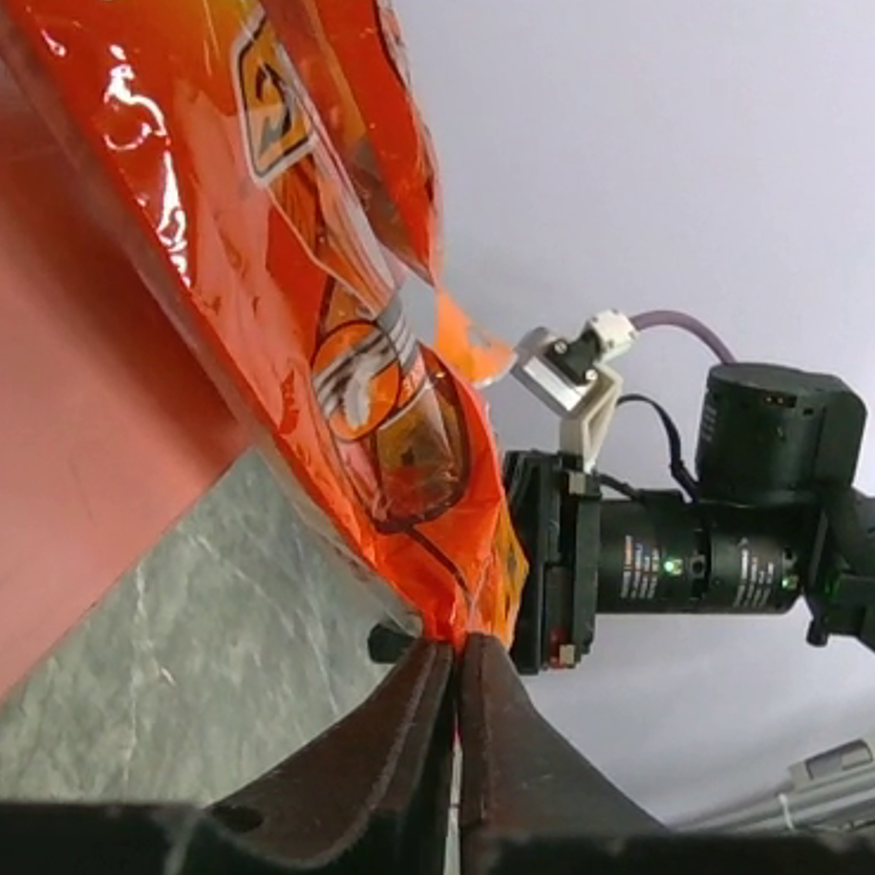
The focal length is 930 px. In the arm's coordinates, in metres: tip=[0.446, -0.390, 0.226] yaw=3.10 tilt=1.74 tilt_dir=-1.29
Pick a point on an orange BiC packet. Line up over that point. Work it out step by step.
Orange BiC packet: at (233, 112)
Where the gripper would land: (386, 682)
Error right in the picture ≈ -0.081 m
Error up in the picture ≈ 0.005 m
Picture right, in the arm's axes = (cos(yaw), sin(yaw)) = (cos(3.10), sin(3.10)) = (-0.999, 0.042)
Picture up, in the arm's axes = (-sin(yaw), cos(yaw)) = (-0.042, -0.999)
Move = error right × picture right + error up × picture up = -0.081 × (-0.999, 0.042) + 0.005 × (-0.042, -0.999) = (0.081, -0.008) m
Goal = tip + move = (0.446, -0.390) + (0.081, -0.008) = (0.527, -0.398) m
Length of the move = √(0.081² + (-0.008)²) = 0.081 m
Already lined up (within 0.02 m)? 0.081 ≥ 0.02, so no
